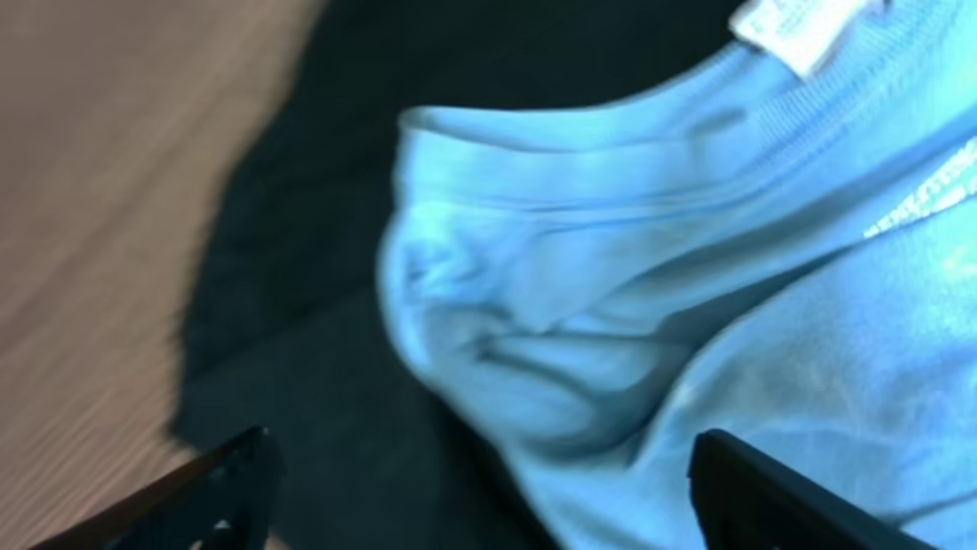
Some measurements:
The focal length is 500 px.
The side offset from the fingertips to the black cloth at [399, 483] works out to 1.3 inches left.
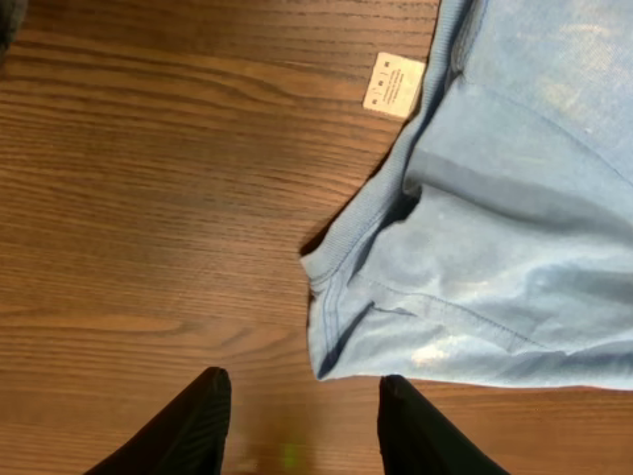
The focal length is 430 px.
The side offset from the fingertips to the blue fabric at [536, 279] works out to 5.6 inches right.
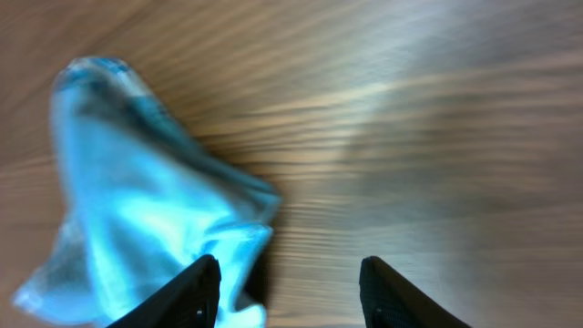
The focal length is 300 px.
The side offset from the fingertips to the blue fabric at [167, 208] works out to 3.0 inches left.
